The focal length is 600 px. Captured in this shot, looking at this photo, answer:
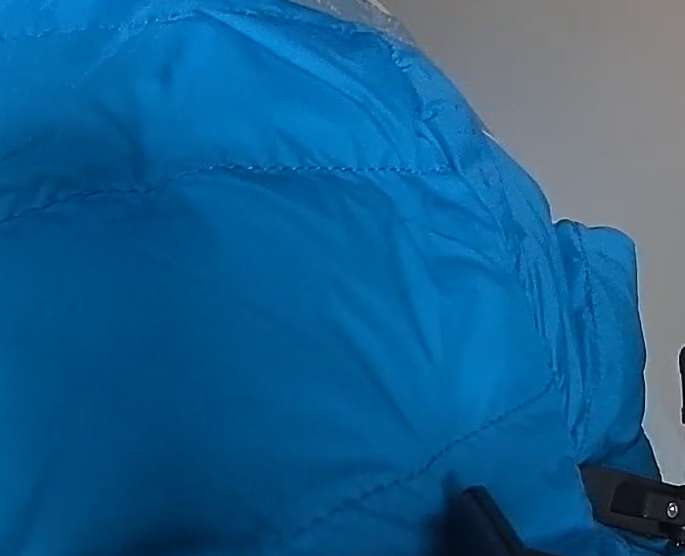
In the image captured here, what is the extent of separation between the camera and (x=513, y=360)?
132 millimetres

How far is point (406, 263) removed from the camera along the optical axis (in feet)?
0.428

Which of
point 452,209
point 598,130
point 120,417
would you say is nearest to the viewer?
point 120,417

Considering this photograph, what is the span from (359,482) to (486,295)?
56 mm

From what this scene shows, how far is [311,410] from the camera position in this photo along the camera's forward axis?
0.331 ft

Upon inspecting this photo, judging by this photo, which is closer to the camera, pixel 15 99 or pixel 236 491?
pixel 236 491

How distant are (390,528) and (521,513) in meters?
0.034

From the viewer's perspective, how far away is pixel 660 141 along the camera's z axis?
0.992m

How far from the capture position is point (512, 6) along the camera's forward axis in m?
1.233

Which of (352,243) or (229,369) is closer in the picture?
(229,369)

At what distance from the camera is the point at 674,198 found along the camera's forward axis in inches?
38.23

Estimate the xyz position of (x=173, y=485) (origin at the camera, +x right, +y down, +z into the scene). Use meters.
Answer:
(-0.024, 0.030, 0.082)

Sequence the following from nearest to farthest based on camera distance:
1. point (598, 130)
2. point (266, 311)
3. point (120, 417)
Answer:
1. point (120, 417)
2. point (266, 311)
3. point (598, 130)

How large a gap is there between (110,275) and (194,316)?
16 mm

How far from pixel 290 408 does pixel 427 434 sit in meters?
0.029

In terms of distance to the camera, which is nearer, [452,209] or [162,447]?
[162,447]

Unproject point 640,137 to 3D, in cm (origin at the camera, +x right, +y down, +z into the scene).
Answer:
(55.9, -27.1, 102.1)

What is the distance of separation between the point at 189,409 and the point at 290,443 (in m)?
0.017

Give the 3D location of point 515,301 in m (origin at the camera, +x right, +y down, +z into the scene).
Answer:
(0.041, 0.005, 0.140)

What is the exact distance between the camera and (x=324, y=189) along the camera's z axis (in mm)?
130

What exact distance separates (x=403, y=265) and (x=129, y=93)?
0.069 meters

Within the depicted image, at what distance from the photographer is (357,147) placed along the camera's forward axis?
0.143 m

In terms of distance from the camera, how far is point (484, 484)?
114 mm
